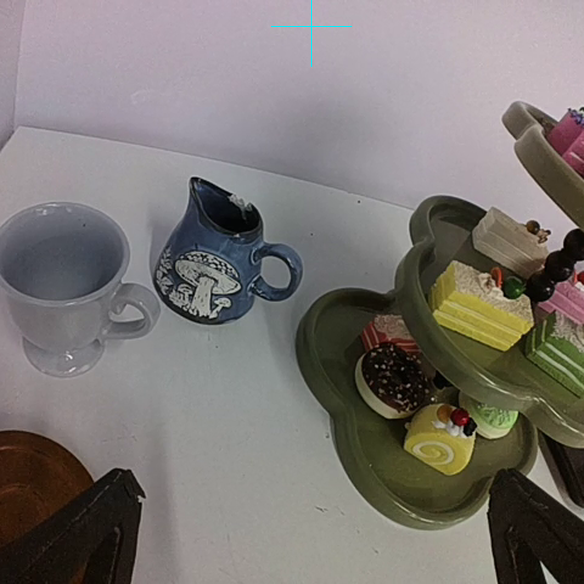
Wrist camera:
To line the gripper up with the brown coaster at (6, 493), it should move 18.3 cm left and 9.8 cm down.
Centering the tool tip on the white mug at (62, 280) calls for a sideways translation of 17.7 cm left.
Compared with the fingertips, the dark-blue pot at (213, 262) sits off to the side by 7.9 cm left.
